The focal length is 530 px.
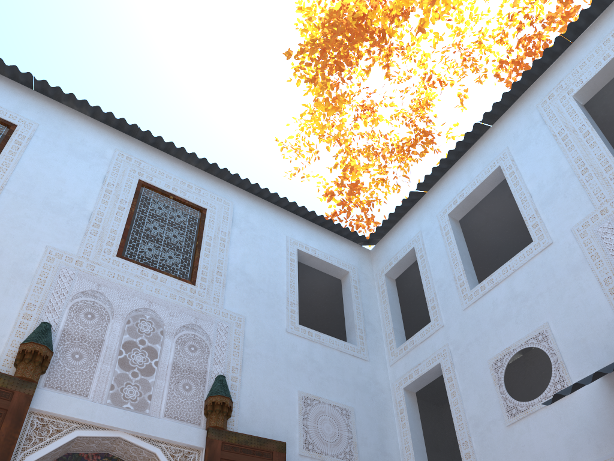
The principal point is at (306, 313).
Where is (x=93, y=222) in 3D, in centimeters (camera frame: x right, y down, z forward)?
(-165, -70, 406)

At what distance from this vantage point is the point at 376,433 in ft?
14.7

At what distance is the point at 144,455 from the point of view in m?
3.35

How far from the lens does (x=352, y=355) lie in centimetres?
486

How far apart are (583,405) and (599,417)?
0.13m

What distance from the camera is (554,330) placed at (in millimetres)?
3564

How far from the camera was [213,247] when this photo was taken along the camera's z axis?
4.65m

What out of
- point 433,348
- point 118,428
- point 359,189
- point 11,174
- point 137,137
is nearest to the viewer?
point 118,428

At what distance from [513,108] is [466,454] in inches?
121

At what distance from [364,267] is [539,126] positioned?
221cm

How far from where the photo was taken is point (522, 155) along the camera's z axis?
173 inches

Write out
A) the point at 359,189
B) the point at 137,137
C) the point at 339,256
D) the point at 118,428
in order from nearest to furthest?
the point at 118,428 < the point at 137,137 < the point at 339,256 < the point at 359,189

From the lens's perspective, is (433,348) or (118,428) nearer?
(118,428)

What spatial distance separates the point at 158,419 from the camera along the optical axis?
11.2ft

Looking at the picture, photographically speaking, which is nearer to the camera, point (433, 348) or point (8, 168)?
point (8, 168)

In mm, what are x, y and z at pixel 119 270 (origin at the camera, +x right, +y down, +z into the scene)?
(-1405, -323, 3939)

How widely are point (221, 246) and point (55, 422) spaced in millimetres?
2168

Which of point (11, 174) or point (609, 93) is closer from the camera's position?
point (11, 174)

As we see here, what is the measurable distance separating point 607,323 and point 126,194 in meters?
3.73

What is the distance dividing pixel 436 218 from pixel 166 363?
2.99m

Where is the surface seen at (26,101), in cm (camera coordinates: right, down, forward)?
(-235, -177, 440)

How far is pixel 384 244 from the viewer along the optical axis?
5865 mm

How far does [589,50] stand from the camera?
4145 millimetres
